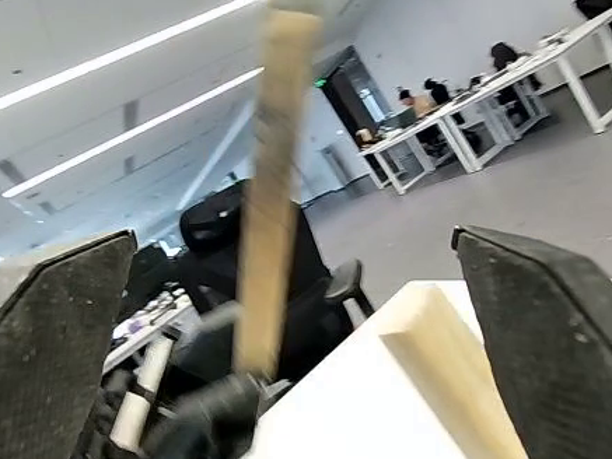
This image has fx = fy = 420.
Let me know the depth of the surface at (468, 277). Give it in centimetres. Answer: 9.3 cm
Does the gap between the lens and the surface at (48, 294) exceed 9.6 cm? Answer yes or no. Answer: No
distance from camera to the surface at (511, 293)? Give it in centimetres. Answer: 7.5 cm
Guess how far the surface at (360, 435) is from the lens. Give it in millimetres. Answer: 529 mm
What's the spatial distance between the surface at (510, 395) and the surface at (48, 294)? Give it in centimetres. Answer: 8.3 cm
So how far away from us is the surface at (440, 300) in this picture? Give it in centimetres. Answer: 18.6 cm
